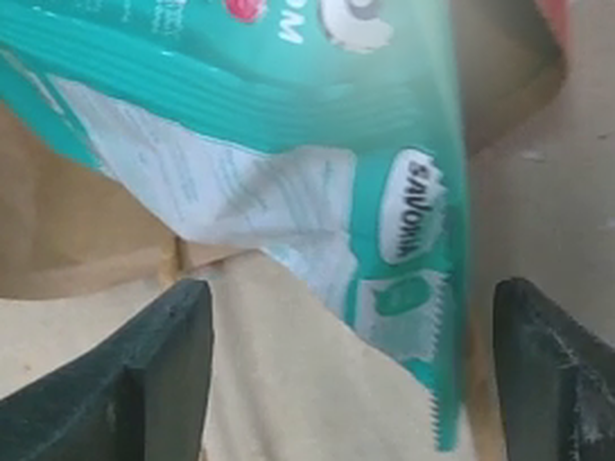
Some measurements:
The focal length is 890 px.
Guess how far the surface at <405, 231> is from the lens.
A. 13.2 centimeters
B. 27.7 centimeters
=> A. 13.2 centimeters
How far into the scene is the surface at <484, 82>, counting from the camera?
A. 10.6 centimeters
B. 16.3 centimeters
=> B. 16.3 centimeters
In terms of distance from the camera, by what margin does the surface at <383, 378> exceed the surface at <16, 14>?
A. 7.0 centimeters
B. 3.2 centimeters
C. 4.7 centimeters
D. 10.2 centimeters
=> C. 4.7 centimeters
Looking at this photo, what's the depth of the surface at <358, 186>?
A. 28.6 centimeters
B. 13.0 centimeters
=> B. 13.0 centimeters
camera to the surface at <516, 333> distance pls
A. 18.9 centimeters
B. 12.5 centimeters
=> B. 12.5 centimeters
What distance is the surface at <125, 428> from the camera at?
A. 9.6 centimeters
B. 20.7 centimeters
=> A. 9.6 centimeters
